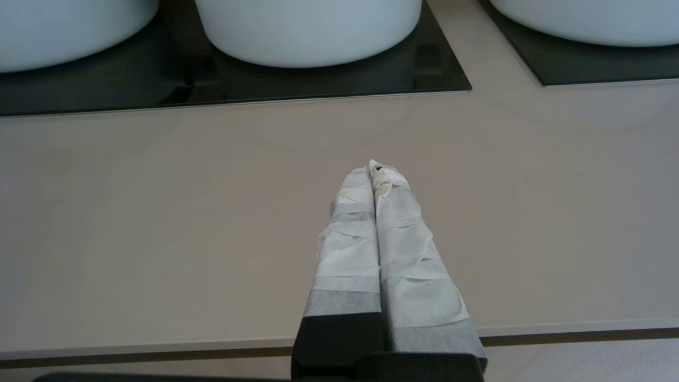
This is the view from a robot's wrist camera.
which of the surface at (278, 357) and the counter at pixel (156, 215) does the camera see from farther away The counter at pixel (156, 215).
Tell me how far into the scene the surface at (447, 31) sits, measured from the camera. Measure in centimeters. 48.2 centimeters.
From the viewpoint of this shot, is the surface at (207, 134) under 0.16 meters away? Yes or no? No.
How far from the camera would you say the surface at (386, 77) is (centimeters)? 41.3 centimeters.
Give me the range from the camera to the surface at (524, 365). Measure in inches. 8.4 inches.
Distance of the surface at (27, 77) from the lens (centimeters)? 46.1 centimeters.
